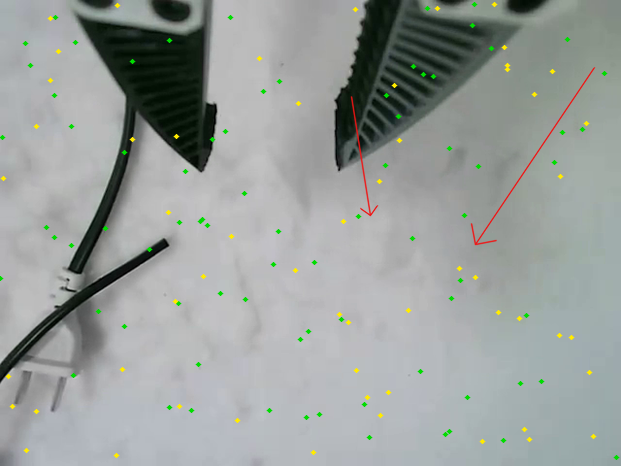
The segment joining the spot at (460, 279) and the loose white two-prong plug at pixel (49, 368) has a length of 15.5 centimetres.
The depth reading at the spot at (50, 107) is 14.2 centimetres.
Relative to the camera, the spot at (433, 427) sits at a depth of 18.8 centimetres.
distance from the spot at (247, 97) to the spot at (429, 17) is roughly 8.7 centimetres
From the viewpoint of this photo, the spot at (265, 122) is 15.4 centimetres away.
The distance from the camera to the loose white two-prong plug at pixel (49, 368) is 15.1 centimetres.
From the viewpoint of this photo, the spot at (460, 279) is 18.0 centimetres away.
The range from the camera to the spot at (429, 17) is 7.8 centimetres.
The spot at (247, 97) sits 15.2 centimetres from the camera.
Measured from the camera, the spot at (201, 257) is 15.8 centimetres away.
